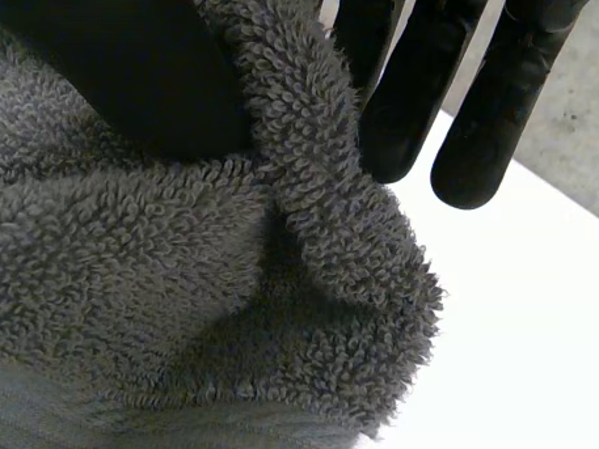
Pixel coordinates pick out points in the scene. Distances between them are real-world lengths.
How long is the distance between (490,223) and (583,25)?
26.0 centimetres

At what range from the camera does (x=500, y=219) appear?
502 mm

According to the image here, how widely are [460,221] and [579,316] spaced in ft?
0.42

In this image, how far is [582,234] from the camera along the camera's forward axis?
54.7 cm

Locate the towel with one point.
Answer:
[91,317]

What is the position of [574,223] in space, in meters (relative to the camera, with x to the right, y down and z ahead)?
(0.301, -0.001, 0.559)

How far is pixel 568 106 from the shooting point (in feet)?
1.90

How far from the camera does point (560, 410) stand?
36.4cm

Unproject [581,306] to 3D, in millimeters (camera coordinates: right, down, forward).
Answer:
(247, 72, 451)

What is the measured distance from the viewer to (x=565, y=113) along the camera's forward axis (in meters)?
0.58

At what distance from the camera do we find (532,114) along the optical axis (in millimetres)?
600

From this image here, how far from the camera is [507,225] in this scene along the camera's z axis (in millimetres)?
499

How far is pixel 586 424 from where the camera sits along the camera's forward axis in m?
0.36
